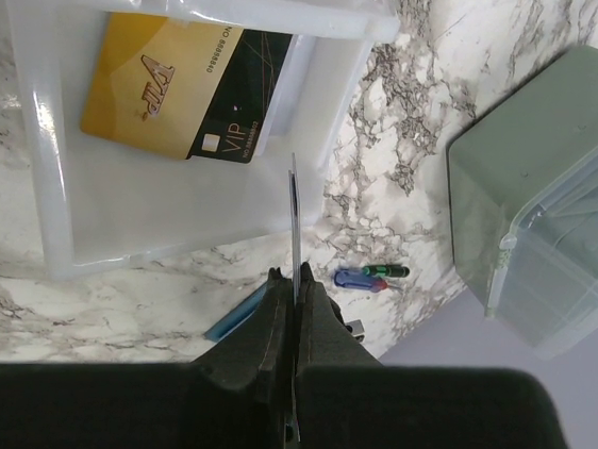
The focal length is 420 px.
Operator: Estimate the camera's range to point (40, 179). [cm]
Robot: About 14.2 cm.
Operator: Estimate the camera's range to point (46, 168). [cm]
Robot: About 14.0 cm.
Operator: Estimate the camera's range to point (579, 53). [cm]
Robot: About 42.2 cm.
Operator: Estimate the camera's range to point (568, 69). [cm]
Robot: About 41.5 cm.
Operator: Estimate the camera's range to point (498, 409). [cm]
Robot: About 3.0 cm.
